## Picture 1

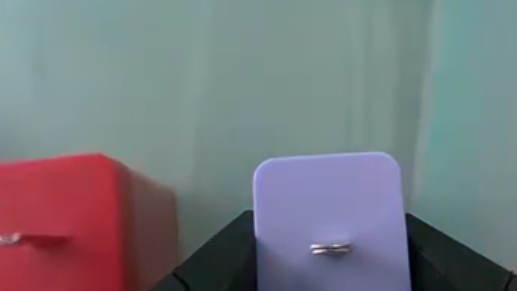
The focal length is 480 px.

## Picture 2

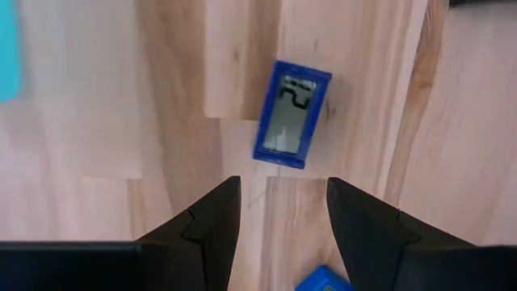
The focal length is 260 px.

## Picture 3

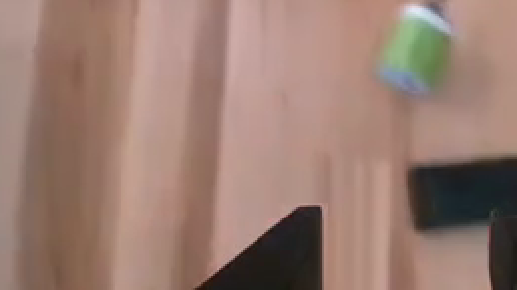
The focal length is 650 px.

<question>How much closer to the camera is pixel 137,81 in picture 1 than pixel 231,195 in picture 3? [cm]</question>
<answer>15.7 centimetres</answer>
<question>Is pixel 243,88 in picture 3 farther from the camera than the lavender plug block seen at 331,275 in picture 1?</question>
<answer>Yes</answer>
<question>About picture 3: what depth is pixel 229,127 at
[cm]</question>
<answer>32.3 centimetres</answer>
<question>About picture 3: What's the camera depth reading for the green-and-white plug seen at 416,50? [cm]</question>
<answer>31.0 centimetres</answer>
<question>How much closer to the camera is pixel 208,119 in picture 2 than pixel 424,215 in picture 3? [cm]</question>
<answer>13.9 centimetres</answer>
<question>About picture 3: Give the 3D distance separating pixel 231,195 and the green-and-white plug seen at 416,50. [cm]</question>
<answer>11.5 centimetres</answer>
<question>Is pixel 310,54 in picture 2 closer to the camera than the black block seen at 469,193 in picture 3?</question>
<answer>Yes</answer>
